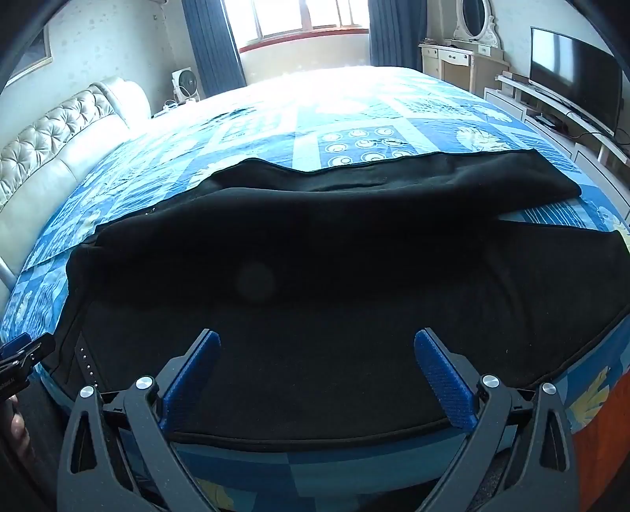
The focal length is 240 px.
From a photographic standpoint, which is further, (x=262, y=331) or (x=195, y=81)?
(x=195, y=81)

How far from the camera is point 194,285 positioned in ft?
0.64

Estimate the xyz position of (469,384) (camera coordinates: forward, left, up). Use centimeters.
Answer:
(6.3, -5.2, -4.1)

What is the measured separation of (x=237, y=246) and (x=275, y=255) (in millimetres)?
37

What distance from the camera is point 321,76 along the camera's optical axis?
898 mm

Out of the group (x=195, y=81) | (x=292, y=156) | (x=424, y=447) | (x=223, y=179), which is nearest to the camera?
(x=424, y=447)

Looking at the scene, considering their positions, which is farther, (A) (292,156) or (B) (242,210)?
(A) (292,156)

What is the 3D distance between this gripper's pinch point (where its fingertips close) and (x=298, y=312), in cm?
4.1

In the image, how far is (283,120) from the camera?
47.2 centimetres

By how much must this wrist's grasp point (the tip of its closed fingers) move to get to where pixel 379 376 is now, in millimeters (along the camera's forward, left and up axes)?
(2, -35, -31)

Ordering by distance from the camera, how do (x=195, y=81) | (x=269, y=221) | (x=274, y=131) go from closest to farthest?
1. (x=269, y=221)
2. (x=274, y=131)
3. (x=195, y=81)

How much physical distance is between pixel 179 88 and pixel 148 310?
271.6 cm

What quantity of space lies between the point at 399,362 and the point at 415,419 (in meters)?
0.04

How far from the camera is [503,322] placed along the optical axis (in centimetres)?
13.5

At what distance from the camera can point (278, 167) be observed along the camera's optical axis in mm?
283

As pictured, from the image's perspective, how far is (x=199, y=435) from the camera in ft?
0.38

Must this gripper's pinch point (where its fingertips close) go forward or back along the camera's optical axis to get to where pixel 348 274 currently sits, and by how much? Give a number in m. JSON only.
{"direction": "forward", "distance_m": 0.052}

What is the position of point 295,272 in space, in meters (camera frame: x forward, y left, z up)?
(0.189, 0.019, -0.006)

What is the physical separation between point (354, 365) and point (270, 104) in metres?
0.76

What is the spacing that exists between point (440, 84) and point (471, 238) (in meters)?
0.96

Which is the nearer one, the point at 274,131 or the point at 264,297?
the point at 264,297

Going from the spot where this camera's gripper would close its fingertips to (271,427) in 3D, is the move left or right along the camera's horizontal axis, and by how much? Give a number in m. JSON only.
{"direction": "left", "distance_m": 0.029}

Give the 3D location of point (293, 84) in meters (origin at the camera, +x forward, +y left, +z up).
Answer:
(0.832, 0.112, 0.788)

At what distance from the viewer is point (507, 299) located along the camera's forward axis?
145 millimetres

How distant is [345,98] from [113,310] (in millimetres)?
685

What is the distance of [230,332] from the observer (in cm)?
16.3

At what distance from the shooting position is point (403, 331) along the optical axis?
14.7cm
